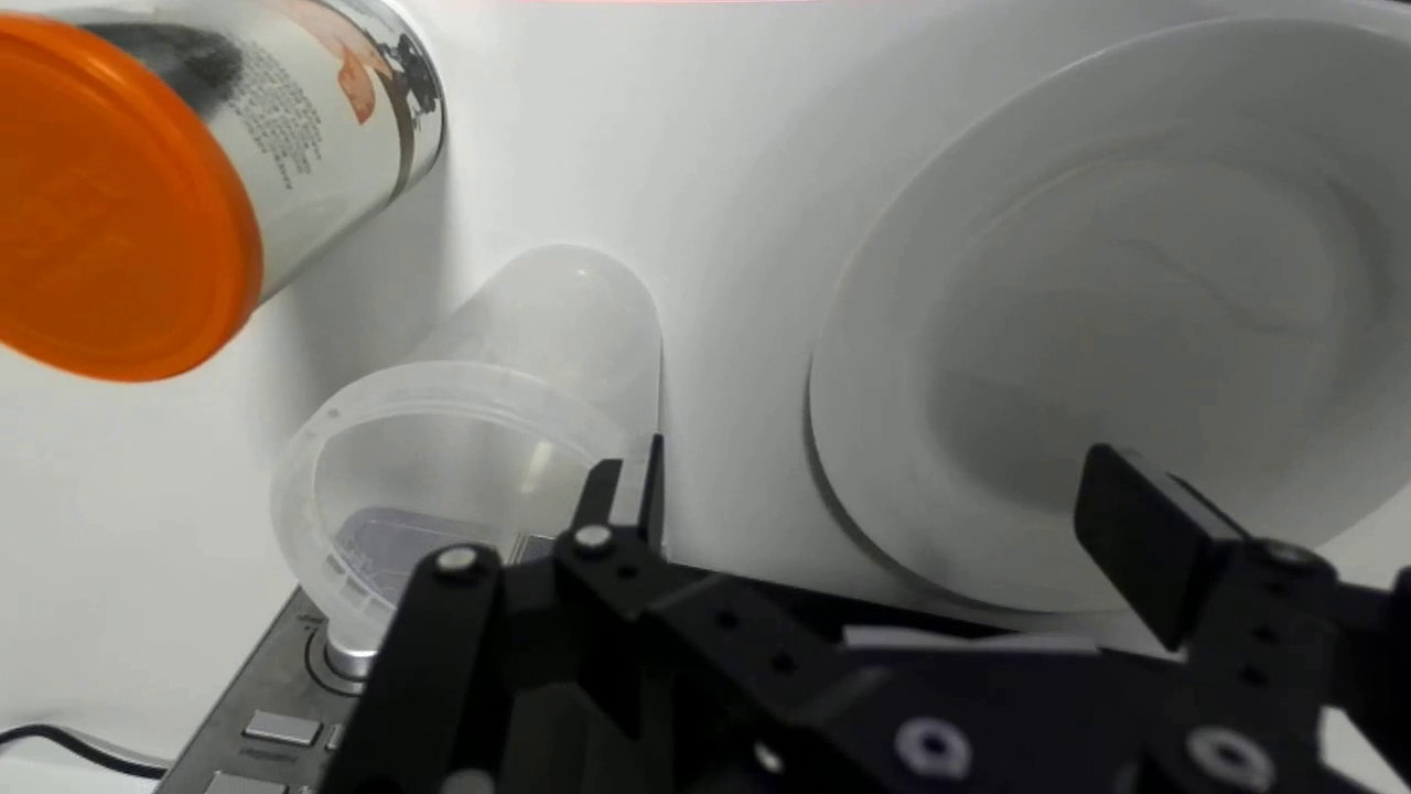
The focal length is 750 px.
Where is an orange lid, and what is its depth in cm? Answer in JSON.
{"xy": [129, 233], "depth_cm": 15.3}
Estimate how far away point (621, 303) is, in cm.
27.8
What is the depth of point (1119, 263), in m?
0.27
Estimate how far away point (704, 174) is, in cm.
27.2
